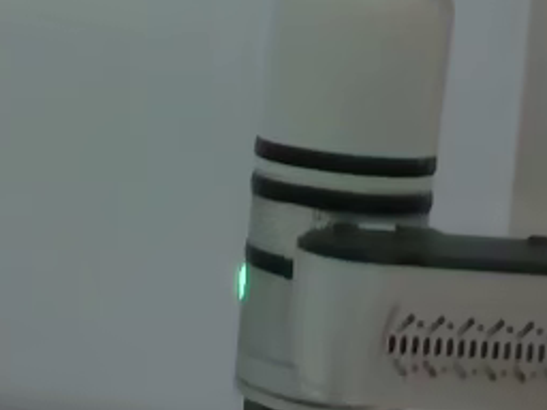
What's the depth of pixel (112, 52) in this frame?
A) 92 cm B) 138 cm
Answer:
A
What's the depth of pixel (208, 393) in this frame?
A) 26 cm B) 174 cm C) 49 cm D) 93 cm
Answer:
D
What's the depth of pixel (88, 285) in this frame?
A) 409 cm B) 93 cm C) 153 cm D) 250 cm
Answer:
B
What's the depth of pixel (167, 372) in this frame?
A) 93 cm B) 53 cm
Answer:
A
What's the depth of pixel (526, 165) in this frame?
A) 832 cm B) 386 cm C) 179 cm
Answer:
C
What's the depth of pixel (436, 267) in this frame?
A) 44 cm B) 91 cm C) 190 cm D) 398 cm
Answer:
A
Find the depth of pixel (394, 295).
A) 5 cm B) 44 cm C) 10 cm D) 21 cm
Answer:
B
